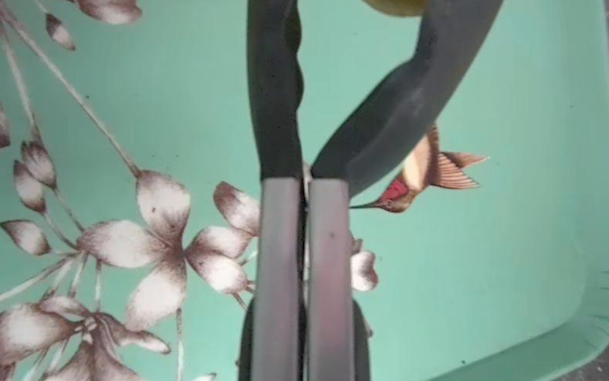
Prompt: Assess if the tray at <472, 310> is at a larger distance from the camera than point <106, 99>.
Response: Yes.

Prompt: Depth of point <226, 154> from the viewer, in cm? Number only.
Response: 18.8

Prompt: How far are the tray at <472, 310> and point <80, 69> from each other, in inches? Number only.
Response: 7.4

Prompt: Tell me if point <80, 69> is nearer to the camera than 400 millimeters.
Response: Yes.

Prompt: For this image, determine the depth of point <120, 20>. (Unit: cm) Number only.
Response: 17.3

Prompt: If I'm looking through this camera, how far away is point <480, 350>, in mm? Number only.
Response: 241

